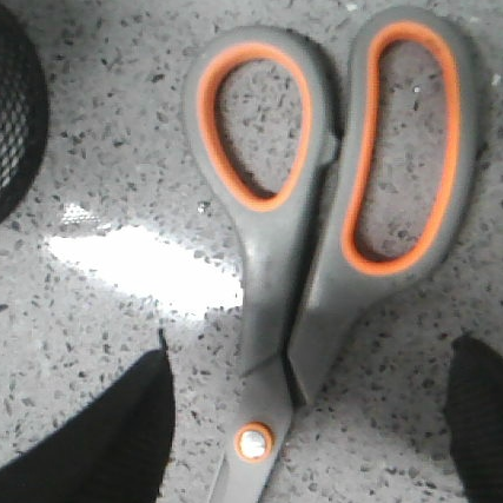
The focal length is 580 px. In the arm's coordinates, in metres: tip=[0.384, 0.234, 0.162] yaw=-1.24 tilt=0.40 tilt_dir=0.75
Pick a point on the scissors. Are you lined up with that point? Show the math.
Scissors: pixel (300, 310)
Spot straight below the gripper: (337, 352)
Gap right in the picture ~ -0.009 m
Gap up in the picture ~ 0.011 m
Picture right, in the arm's axes = (cos(yaw), sin(yaw)) = (cos(-1.24), sin(-1.24)) = (0.325, -0.946)
Picture up, in the arm's axes = (-sin(yaw), cos(yaw)) = (0.946, 0.325)
Move = gap right * picture right + gap up * picture up = -0.009 * (0.325, -0.946) + 0.011 * (0.946, 0.325) = (0.007, 0.012) m
Target = tip + move = (0.384, 0.234) + (0.007, 0.012) = (0.391, 0.246) m
Distance to move = sqrt(0.007**2 + 0.012**2) = 0.014 m
Lined up (within 0.02 m)? 0.014 < 0.02, so yes
